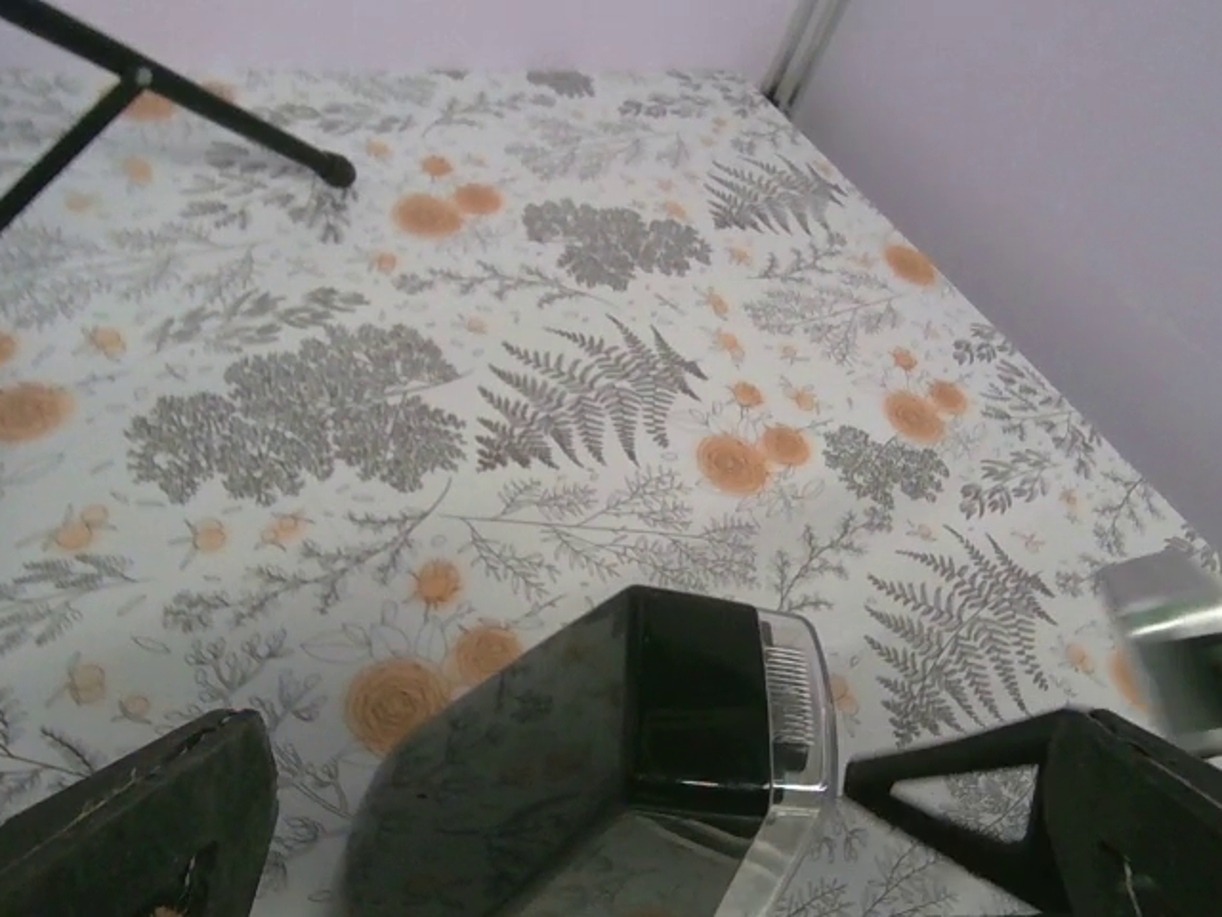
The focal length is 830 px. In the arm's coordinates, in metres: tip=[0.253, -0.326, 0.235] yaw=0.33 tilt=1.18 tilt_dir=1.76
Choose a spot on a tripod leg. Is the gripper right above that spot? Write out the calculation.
Tripod leg: at (84, 46)
Going straight down, the gripper lands at: (551, 885)
Error right in the image ≈ -0.195 m
Error up in the image ≈ 0.286 m
Image right, in the arm's axes = (cos(yaw), sin(yaw)) = (cos(0.33), sin(0.33)) = (0.946, 0.324)
Image up, in the arm's axes = (-sin(yaw), cos(yaw)) = (-0.324, 0.946)
Move = error right * image right + error up * image up = -0.195 * (0.946, 0.324) + 0.286 * (-0.324, 0.946) = (-0.277, 0.207) m
Target = tip + move = (0.253, -0.326) + (-0.277, 0.207) = (-0.024, -0.119) m
Length of the move = sqrt((-0.277)^2 + 0.207^2) = 0.346 m
Lined up (within 0.02 m)? 0.346 >= 0.02, so no
